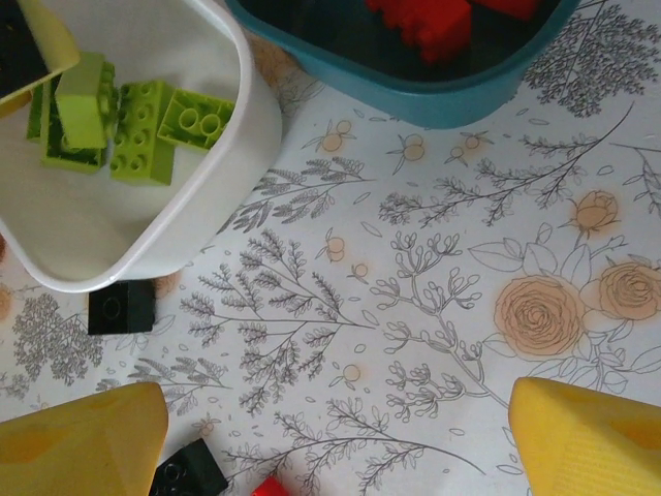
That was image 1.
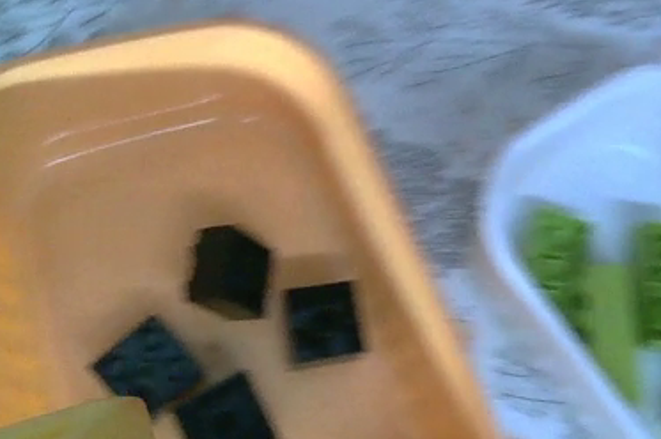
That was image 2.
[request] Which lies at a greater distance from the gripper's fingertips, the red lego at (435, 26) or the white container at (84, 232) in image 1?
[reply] white container
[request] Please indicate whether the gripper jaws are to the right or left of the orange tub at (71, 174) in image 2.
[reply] right
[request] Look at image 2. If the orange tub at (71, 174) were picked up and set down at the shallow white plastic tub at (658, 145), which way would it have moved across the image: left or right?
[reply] right
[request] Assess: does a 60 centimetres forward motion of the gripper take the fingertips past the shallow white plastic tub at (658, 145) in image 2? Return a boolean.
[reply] true
